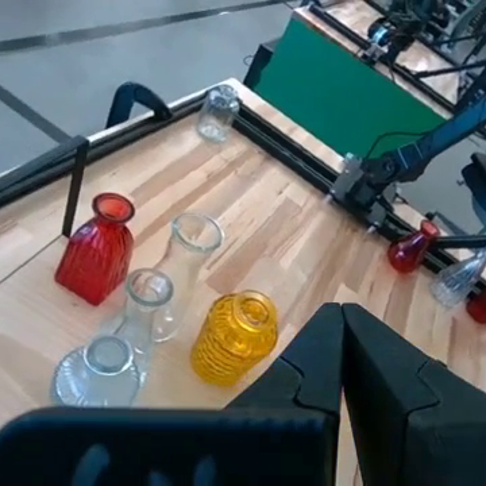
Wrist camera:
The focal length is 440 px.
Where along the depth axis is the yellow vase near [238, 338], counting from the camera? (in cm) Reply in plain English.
The range from the camera to the yellow vase near [238, 338] is 40.3 centimetres.

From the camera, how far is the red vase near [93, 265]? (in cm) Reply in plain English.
In camera coordinates, the red vase near [93, 265] has a depth of 41.8 centimetres.

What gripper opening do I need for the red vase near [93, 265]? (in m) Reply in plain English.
The physical width of the red vase near [93, 265] comes out to 0.061 metres.

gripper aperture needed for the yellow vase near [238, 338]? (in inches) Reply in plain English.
A grasp on the yellow vase near [238, 338] requires a jaw opening of about 2.6 inches.

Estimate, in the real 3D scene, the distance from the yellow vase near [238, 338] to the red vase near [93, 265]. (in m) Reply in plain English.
The estimated distance from the red vase near [93, 265] to the yellow vase near [238, 338] is 0.157 metres.

